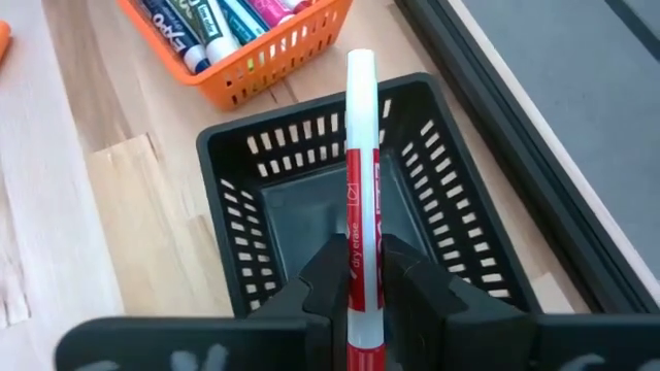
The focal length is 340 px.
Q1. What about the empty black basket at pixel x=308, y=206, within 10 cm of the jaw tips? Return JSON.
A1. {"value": true}

